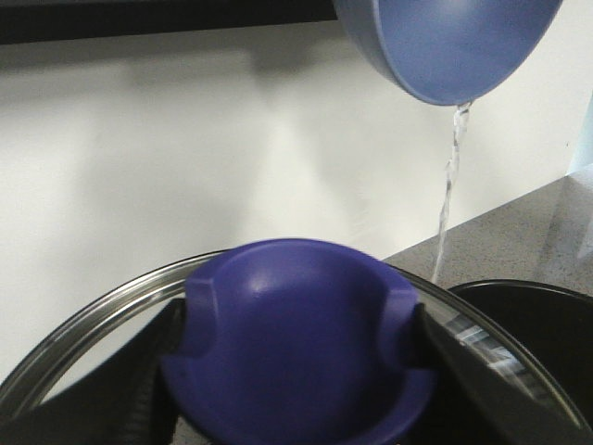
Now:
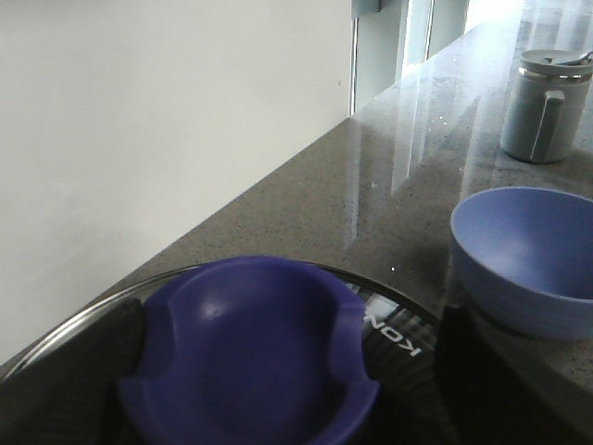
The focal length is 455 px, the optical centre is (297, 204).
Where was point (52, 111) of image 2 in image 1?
[374, 144]
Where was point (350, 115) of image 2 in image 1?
[569, 174]
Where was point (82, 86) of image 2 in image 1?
[393, 130]
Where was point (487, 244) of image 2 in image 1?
out of view
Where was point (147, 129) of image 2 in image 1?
[418, 163]
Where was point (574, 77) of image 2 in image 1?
out of view
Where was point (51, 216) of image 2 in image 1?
[352, 211]
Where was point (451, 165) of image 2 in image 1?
out of view
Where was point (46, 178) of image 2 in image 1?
[357, 186]
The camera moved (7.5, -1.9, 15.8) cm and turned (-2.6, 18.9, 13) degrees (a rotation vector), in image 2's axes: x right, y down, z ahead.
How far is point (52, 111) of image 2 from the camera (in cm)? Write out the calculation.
Match in image 1: (374, 144)
Lens distortion: small
Without the rotation = (374, 144) rotated by (2.6, -18.9, -13) degrees = (206, 124)
Shift in x = 206 − 52 = 154 px
Pixels from centre = 206 − 297 = -91 px
Depth = (focal length × move right − pixels from centre × move ahead) / shift = (455 × 7.5 − (-91) × 15.8) / 154 = (3412.5 − (-1437.8)) / 154 = 4850.3 / 154 = 31.5 cm
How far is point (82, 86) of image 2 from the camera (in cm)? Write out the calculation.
Match in image 1: (393, 130)
Lens distortion: small
Without the rotation = (393, 130) rotated by (2.6, -18.9, -13) degrees = (221, 107)
Shift in x = 221 − 82 = 139 px
Pixels from centre = 221 − 297 = -76 px
Depth = (focal length × move right − pixels from centre × move ahead) / shift = (455 × 7.5 − (-76) × 15.8) / 139 = (3412.5 − (-1200.8)) / 139 = 4613.3 / 139 = 33.2 cm
